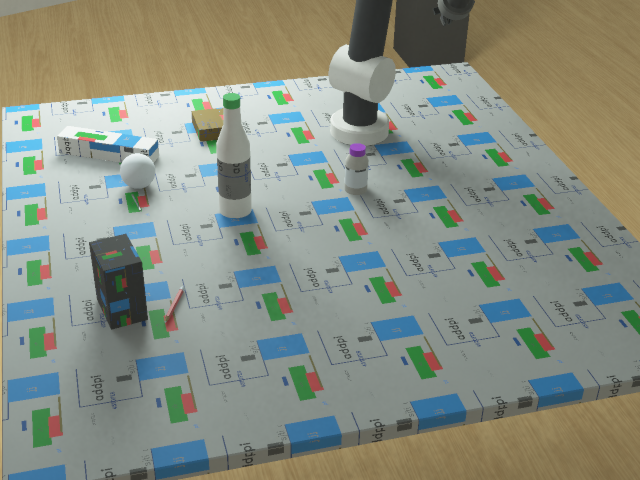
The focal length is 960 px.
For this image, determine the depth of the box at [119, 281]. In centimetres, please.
~145 cm

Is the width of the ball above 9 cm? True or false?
false

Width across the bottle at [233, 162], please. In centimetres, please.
~6 cm

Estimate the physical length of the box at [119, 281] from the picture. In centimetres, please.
~14 cm

